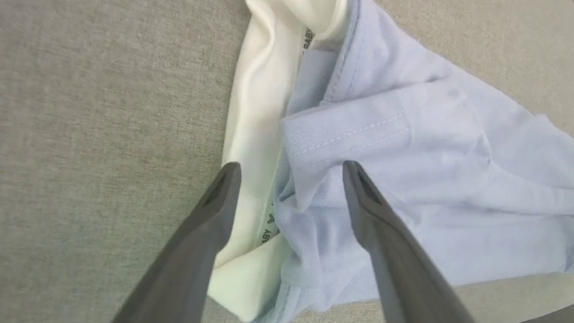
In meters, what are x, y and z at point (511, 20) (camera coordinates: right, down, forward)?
(0.223, -0.139, 0.248)

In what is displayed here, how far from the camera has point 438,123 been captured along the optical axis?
0.14 meters

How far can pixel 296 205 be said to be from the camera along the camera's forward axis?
0.416 ft

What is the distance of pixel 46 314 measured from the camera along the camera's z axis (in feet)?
0.38

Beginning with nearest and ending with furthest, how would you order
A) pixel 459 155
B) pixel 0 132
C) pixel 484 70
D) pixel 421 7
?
pixel 0 132 → pixel 459 155 → pixel 421 7 → pixel 484 70

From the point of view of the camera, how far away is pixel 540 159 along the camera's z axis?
0.26m

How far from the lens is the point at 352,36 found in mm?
122

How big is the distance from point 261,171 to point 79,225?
8.7cm

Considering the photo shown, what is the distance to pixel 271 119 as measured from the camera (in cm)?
13.7

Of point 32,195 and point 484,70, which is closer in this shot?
point 32,195

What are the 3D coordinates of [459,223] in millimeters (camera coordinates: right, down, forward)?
(137, 49, 210)

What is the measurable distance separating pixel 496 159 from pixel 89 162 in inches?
11.53

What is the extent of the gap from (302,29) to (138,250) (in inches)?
5.58

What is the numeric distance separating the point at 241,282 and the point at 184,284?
0.230ft

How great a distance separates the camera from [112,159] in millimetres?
119

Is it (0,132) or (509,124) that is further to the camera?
(509,124)

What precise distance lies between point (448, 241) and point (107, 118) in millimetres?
244

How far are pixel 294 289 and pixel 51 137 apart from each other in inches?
5.19

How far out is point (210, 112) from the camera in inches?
5.26

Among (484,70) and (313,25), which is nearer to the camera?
(313,25)

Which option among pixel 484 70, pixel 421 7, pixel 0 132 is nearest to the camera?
pixel 0 132

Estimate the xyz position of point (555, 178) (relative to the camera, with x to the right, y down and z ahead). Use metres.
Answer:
(0.282, 0.018, 0.269)

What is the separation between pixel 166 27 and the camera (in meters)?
0.12
